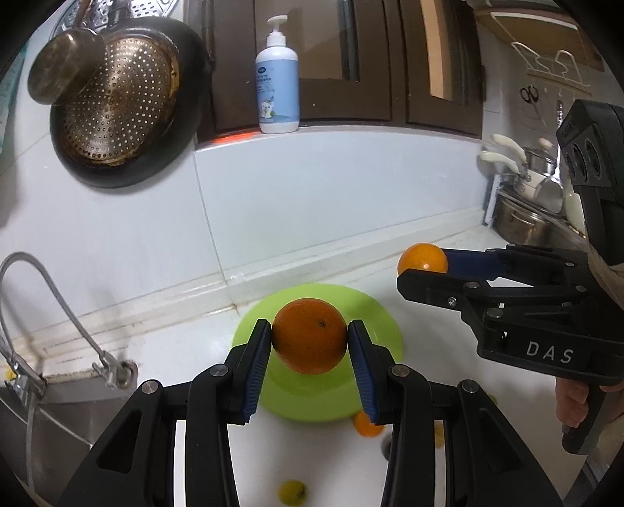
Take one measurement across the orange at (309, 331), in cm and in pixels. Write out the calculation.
Actual span ≈ 3.8 cm
Edge pixels: (309, 298), (309, 374)
Apparent span = 374 - 298 = 76 px
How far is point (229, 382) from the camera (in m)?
0.071
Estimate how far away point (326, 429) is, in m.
0.209
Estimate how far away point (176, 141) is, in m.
0.212
